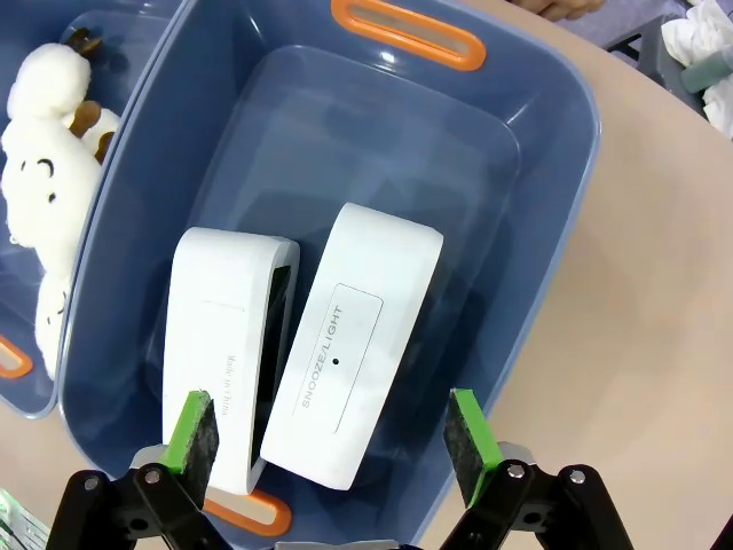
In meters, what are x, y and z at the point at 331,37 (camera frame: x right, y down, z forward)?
(-0.021, -0.143, 0.211)

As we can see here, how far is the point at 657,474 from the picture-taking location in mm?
249

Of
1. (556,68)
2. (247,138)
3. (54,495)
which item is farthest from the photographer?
(54,495)

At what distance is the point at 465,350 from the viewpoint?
209 millimetres

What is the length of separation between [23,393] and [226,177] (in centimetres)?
18.9

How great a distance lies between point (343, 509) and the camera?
22.0 centimetres

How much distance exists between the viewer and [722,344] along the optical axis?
236 millimetres

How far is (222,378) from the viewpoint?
0.568ft

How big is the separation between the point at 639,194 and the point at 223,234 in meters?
0.255

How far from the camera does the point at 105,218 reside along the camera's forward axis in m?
0.166

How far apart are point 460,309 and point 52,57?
1.036 ft

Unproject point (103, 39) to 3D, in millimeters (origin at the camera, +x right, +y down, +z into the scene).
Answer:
(-207, -191, 237)

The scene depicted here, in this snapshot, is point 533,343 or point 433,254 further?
point 533,343

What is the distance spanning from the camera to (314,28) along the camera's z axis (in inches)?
8.05

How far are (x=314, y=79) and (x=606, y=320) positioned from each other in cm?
24.1

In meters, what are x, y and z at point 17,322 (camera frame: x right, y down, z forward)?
(-0.286, 0.032, 0.251)

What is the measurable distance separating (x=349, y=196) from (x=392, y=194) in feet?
0.081

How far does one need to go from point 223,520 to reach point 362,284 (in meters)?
0.144

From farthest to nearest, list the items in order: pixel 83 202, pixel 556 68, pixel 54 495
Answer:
pixel 54 495 → pixel 83 202 → pixel 556 68

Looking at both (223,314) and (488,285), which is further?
(488,285)

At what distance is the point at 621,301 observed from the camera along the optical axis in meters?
0.239

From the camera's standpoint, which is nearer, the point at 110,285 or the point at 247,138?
the point at 110,285

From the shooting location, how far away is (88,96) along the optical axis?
243 millimetres
